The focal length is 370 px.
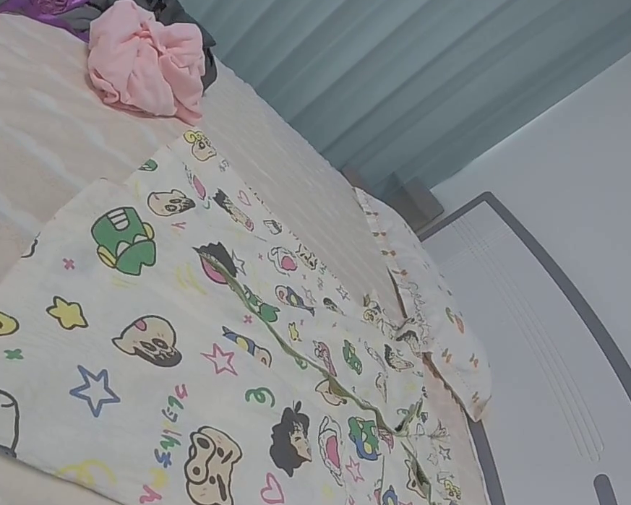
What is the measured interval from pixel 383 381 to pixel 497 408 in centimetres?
71.4

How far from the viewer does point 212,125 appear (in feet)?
2.036

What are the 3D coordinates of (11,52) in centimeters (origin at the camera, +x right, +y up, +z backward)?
(-28.1, 23.6, -30.1)

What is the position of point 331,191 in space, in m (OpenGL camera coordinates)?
(0.047, 0.173, -1.131)

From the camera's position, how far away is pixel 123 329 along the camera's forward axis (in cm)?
18.5

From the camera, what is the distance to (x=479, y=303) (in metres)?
1.308

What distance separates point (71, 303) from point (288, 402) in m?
0.176

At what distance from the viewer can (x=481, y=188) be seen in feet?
5.749

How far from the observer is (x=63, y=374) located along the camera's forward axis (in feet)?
0.444

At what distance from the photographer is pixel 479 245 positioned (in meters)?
1.494

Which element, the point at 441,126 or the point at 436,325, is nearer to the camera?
the point at 436,325

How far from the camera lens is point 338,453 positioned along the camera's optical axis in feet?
0.997

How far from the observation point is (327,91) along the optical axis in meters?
1.690

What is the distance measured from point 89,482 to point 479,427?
1112 mm

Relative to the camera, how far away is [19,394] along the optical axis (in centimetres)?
11.2

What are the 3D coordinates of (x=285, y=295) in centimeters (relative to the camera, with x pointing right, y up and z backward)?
(-3.2, -4.6, -41.4)

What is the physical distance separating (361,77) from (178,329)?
168.6cm

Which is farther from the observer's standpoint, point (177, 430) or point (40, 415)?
point (177, 430)

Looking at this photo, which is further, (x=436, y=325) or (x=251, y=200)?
(x=436, y=325)

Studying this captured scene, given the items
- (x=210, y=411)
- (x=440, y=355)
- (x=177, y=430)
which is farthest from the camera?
(x=440, y=355)

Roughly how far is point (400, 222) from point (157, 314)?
1130 mm

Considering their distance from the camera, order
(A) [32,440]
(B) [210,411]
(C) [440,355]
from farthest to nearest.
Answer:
(C) [440,355]
(B) [210,411]
(A) [32,440]

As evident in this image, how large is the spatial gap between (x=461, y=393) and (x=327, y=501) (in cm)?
80.9
